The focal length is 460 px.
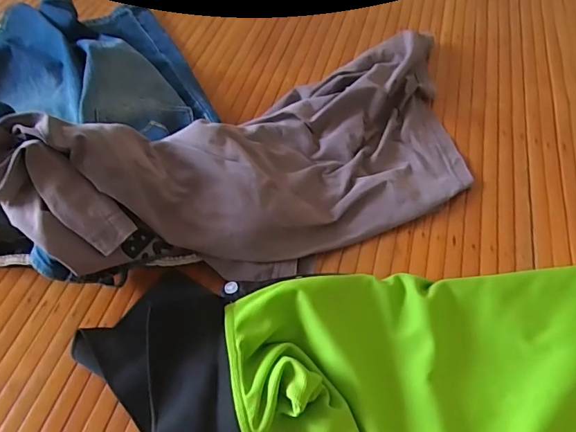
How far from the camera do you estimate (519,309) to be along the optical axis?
425 millimetres

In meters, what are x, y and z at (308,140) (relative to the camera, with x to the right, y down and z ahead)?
(0.023, -0.087, 0.530)

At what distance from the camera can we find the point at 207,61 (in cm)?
65.5

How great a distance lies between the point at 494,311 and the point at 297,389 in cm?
20.1

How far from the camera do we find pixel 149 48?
25.35 inches

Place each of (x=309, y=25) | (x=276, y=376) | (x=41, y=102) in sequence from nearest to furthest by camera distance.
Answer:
(x=276, y=376) < (x=41, y=102) < (x=309, y=25)

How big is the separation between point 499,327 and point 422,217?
0.434ft

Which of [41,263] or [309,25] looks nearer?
[41,263]

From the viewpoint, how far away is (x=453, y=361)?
0.391m

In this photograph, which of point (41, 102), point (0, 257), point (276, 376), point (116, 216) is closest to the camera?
point (276, 376)

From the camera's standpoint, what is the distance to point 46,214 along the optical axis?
0.369 m

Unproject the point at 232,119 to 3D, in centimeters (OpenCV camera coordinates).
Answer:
(-7.2, -12.4, 58.5)

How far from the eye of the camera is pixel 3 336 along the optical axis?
402 millimetres

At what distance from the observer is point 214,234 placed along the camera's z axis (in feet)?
1.381

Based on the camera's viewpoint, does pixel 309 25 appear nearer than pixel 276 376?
No

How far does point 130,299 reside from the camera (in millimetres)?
428

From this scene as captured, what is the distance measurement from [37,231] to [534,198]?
1.653 ft

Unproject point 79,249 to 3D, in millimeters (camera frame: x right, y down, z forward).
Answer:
(-177, 28, 376)

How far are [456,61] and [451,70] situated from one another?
0.025 metres

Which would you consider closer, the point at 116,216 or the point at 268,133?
the point at 116,216

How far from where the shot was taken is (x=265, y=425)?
0.334 meters

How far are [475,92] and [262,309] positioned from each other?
1.450ft

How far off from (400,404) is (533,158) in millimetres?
349
